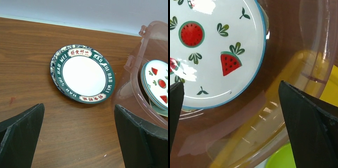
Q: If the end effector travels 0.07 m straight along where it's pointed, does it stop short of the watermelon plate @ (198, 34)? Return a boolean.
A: true
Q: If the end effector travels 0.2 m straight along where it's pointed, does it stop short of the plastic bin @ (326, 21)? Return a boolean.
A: false
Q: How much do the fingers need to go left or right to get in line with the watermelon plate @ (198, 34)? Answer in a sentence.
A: Relative to the jaws, the side-to-side position of the watermelon plate @ (198, 34) is 0.049 m left.
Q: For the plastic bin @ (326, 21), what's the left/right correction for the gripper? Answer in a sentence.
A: Centering the tool tip on the plastic bin @ (326, 21) calls for a sideways translation of 0.150 m right.
